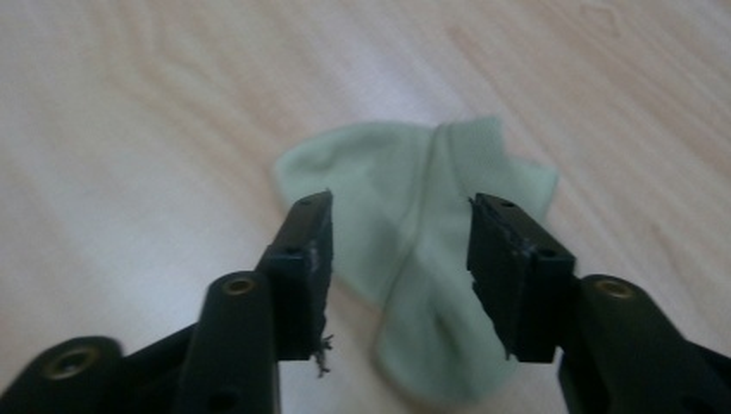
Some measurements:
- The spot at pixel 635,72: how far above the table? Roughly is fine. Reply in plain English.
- Relative to the table, the height of the spot at pixel 635,72 is 0.00 m.
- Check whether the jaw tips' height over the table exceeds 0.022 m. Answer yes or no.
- Yes
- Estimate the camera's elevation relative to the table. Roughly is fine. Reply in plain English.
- The camera is 0.14 m above the table.
